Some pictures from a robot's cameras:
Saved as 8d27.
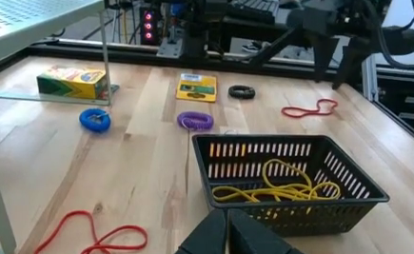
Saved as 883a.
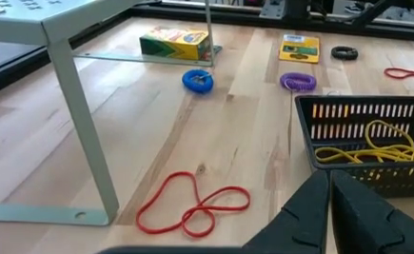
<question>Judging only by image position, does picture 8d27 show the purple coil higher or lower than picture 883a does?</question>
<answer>Lower.</answer>
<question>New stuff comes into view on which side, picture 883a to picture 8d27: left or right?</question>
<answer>Right.</answer>
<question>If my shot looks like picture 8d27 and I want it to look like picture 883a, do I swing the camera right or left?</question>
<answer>Left.</answer>
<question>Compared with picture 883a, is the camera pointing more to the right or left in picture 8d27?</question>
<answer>Right.</answer>
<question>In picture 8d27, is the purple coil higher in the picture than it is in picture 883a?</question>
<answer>No.</answer>
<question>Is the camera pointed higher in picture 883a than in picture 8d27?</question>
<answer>No.</answer>
